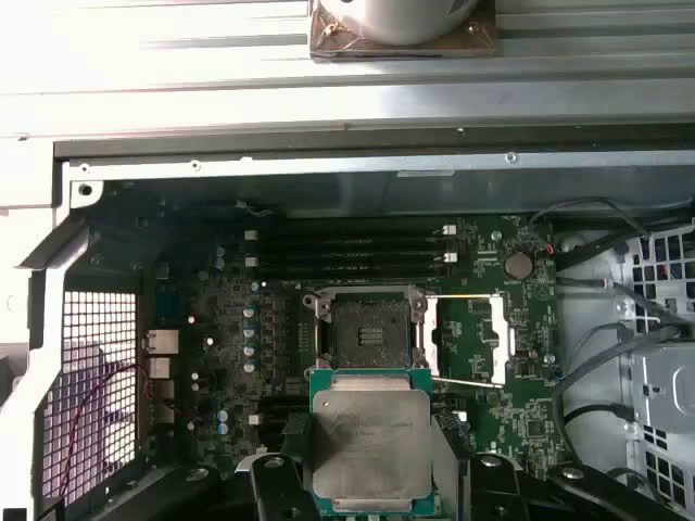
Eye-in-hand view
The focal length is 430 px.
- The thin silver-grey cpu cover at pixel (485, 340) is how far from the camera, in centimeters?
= 32.7
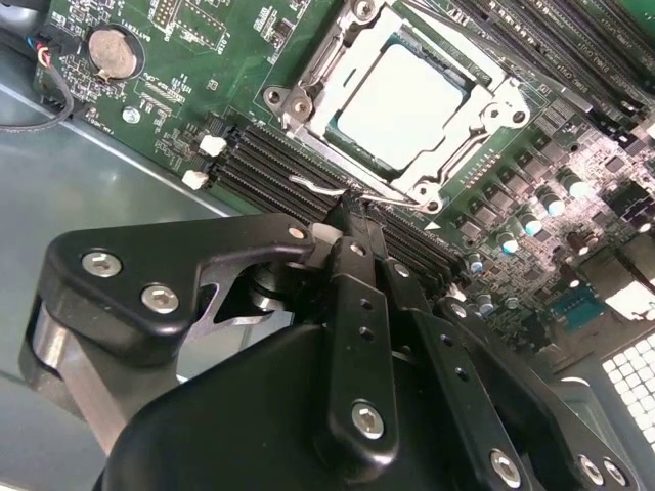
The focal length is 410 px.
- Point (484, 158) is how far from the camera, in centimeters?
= 19.1
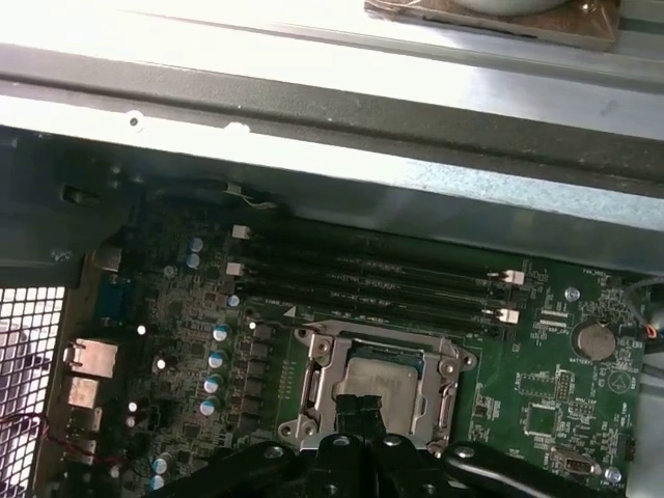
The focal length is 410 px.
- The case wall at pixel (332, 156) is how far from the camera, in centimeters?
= 8.7
